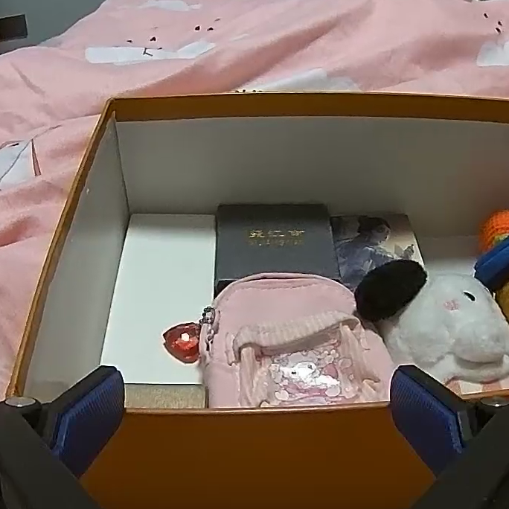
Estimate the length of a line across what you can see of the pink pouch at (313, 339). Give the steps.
Real span: about 8.5 cm
Edge pixels: (200, 341), (380, 338)
Span in the image = sqrt((380 - 200)^2 + (341 - 338)^2) = 180 px
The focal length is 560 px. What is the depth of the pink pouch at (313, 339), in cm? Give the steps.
Distance = focal length * real span / span in the image = 560 * 8.5 / 180 = 26.4 cm
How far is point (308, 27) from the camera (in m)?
0.624
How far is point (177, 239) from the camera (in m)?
0.352
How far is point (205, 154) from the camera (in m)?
0.347
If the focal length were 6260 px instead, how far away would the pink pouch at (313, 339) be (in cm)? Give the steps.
Distance = focal length * real span / span in the image = 6260 * 8.5 / 180 = 295.6 cm
